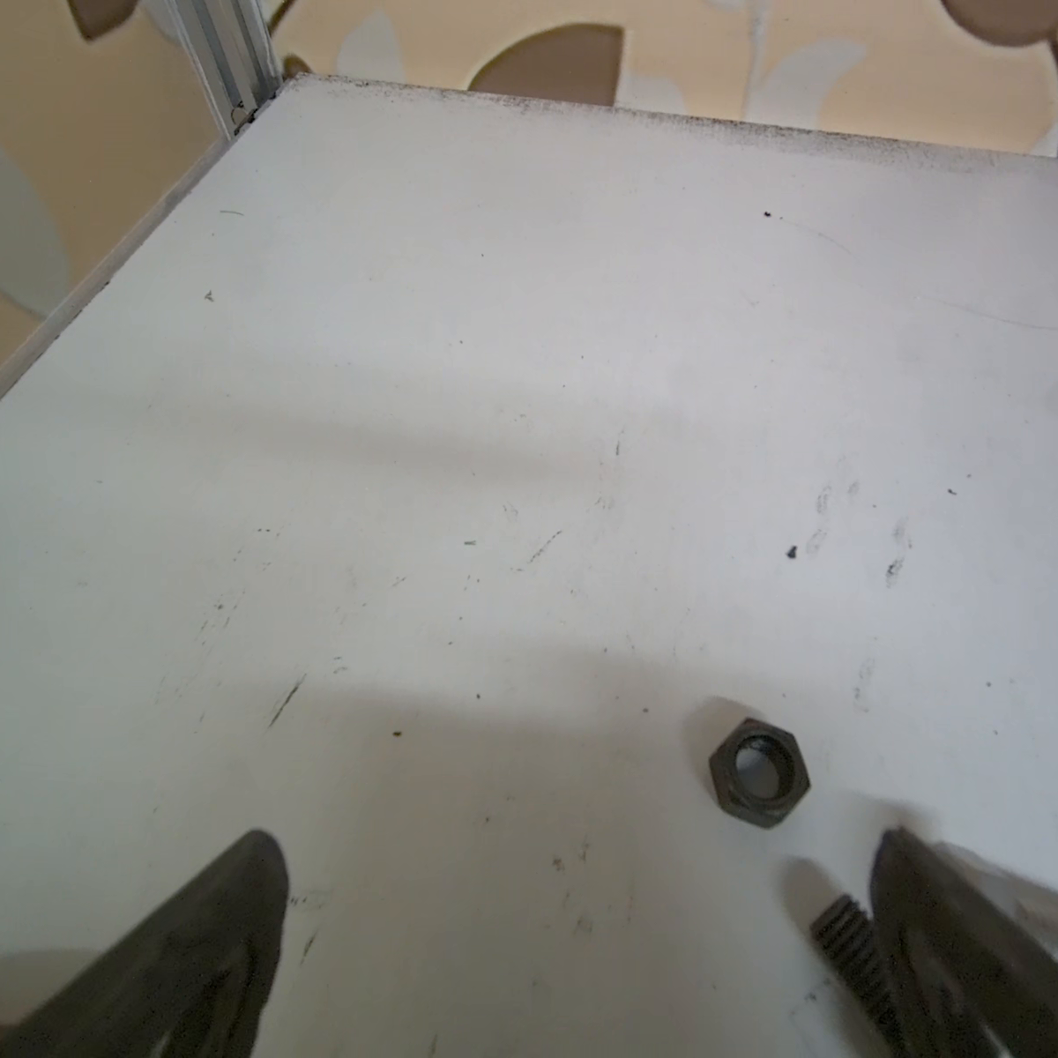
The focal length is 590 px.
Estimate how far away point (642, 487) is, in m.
0.201
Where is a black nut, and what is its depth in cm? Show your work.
Location: (756, 802)
Opposite edges: (726, 812), (791, 734)
Apparent size = sqrt((791 - 726)**2 + (812 - 734)**2) = 102 px
Real size ~ 2.4 cm
Distance from the camera = focal length * real size / apparent size = 590 * 2.4 / 102 = 13.9 cm
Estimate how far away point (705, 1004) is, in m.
0.128
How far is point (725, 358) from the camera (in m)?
0.236
